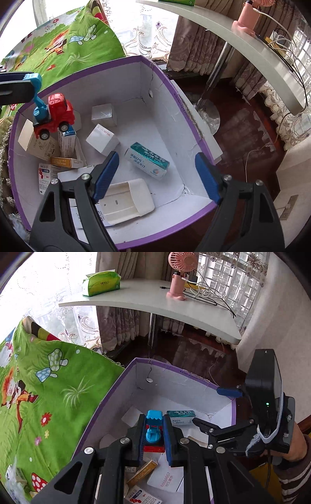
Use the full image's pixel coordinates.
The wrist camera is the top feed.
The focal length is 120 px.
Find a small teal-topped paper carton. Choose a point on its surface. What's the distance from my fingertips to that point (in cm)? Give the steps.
Where the fingertips would meet: pixel (158, 153), depth ≈ 12.9 cm
Small teal-topped paper carton: pixel (146, 161), depth ≈ 17.7 cm
Forward = object depth - fingertip depth = 17.7 - 12.9 = 4.8 cm
Right of the fingertips ≈ -1.7 cm
Down from the fingertips ≈ 2.6 cm
Distance = √(forward² + right² + down²) = √(4.8² + (-1.7)² + 2.6²) = 5.7 cm
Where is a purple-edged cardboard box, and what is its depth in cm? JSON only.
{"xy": [165, 81], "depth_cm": 16.2}
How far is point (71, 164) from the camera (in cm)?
14.8
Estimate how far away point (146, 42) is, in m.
0.62
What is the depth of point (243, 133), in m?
0.89
